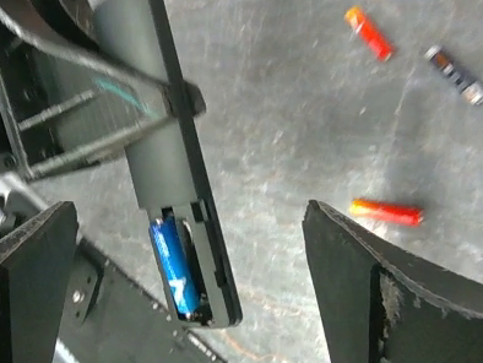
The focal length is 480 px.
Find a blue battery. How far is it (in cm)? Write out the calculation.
Pixel: (166, 237)
Endpoints: (161, 220), (189, 314)
Apparent span = √((189 - 161)² + (314 - 220)²) = 98 px
Actual span ≈ 4.3 cm
Depth = focal length · actual span / apparent span = 480 · 4.3 / 98 = 21.1 cm
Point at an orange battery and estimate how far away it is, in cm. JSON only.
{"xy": [357, 17], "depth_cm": 31.8}
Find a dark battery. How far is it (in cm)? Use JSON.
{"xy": [473, 91], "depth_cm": 27.1}
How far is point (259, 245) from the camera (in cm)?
36.5
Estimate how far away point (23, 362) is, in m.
0.10
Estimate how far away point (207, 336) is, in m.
0.39
